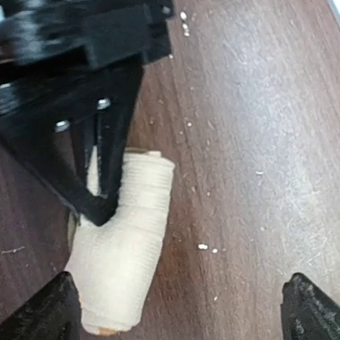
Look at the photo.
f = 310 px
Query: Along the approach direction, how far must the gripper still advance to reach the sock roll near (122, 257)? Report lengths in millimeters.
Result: Approximately 32 mm.
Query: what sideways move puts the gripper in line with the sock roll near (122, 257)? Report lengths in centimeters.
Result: 2.6 cm to the left to line up with the sock roll near (122, 257).
